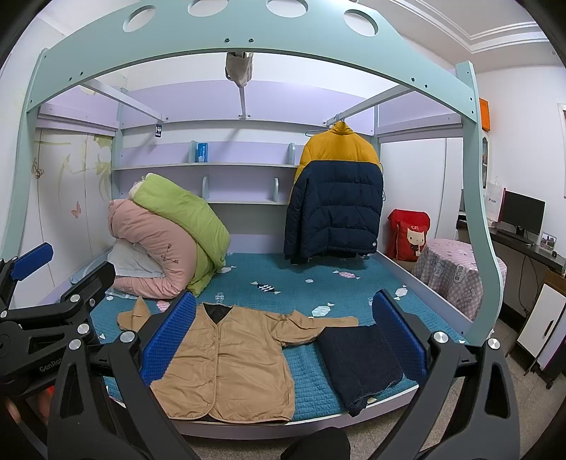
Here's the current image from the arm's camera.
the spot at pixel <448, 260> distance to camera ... 86.6 centimetres.
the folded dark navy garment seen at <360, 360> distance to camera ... 57.5 centimetres.
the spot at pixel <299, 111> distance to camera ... 134.1 centimetres.
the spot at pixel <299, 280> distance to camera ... 122.4 centimetres.
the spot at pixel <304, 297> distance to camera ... 105.3 centimetres.
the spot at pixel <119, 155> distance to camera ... 120.6 centimetres.
